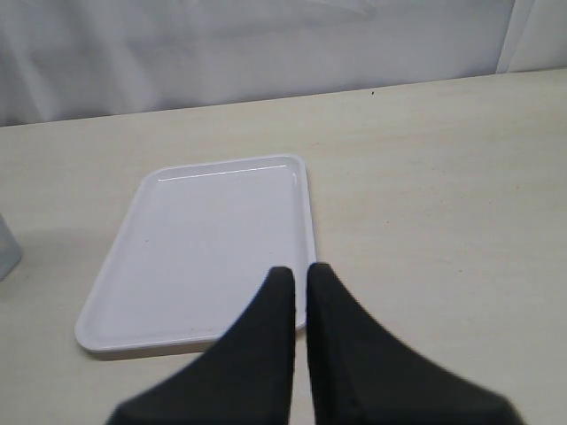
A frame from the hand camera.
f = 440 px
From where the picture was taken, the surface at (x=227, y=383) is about 0.061 meters away.
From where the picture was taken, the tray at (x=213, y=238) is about 0.418 meters away.
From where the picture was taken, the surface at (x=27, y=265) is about 0.421 meters away.
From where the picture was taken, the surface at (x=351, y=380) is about 0.062 meters away.
